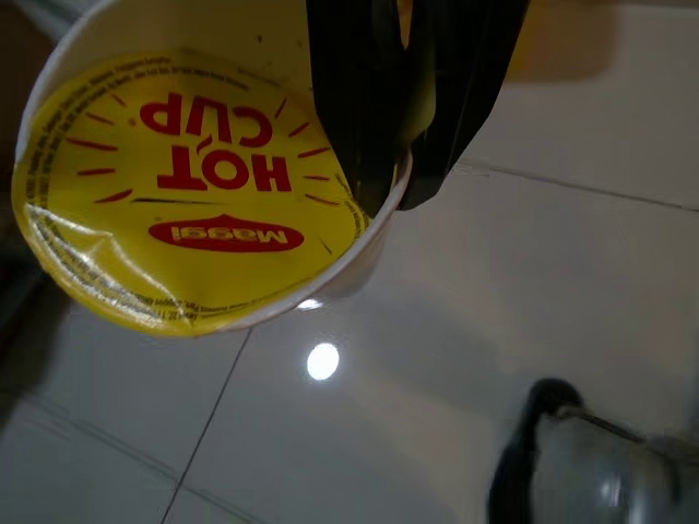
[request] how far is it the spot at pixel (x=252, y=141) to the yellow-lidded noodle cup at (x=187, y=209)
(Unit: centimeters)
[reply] 3.2 cm
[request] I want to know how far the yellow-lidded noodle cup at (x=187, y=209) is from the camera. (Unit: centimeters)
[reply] 10.7 cm
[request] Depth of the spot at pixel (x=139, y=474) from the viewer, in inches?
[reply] 25.1 in
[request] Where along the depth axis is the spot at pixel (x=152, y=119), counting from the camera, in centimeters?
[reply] 11.2 cm
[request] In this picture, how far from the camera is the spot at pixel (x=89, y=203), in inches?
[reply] 3.8 in
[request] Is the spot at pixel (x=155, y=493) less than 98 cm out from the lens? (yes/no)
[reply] Yes
